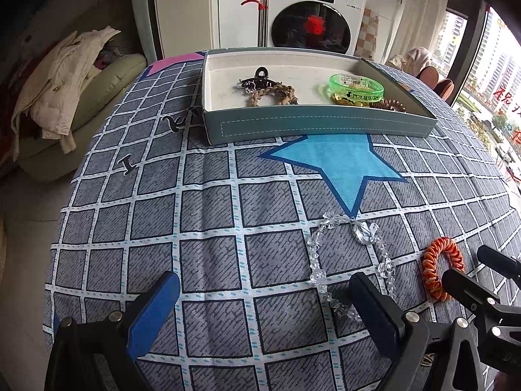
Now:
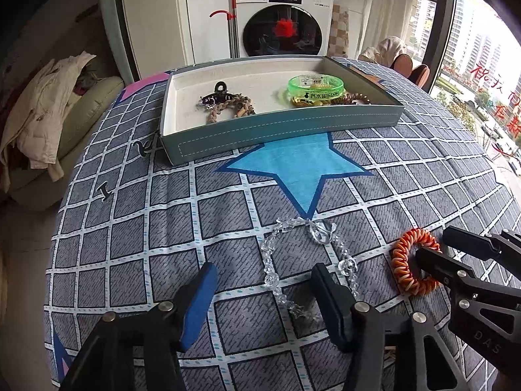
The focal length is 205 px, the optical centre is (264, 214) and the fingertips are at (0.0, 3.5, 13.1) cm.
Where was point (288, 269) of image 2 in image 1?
[333, 266]
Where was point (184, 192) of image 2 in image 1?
[223, 173]
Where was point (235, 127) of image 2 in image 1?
[279, 114]
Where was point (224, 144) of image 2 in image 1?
[269, 130]
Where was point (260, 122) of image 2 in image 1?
[304, 113]
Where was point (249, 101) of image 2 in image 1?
[292, 91]
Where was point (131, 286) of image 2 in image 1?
[155, 272]
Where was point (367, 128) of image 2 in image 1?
[402, 136]
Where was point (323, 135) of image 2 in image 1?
[363, 136]
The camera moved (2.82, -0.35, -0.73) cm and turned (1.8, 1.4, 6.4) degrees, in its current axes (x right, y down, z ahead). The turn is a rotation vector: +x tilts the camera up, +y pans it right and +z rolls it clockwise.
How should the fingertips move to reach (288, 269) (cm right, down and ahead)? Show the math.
Match in image 1: (333, 266)
Lens distortion: too large to triangulate
Depth by eye ≈ 12.7 cm
Right of the camera = (x - centre x) · depth / focal length = (288 - 264) · 12.7 / 205 = 1.5 cm
Down from the camera = (y - centre y) · depth / focal length = (269 - 214) · 12.7 / 205 = 3.4 cm
From the fingertips = (right, down, depth) - fingertips = (1.5, 3.4, 12.7) - (0.0, 3.5, 13.1) = (1.5, -0.1, -0.4) cm
Between the fingers? yes
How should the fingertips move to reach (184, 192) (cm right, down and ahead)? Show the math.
Match in image 1: (223, 173)
Lens distortion: too large to triangulate
Depth by eye ≈ 15.9 cm
Right of the camera ≈ -6.6 cm
Down from the camera ≈ -1.8 cm
From the fingertips = (right, down, depth) - fingertips = (-6.6, -1.8, 15.9) - (0.0, 3.5, 13.1) = (-6.6, -5.3, 2.8) cm
Between the fingers? no
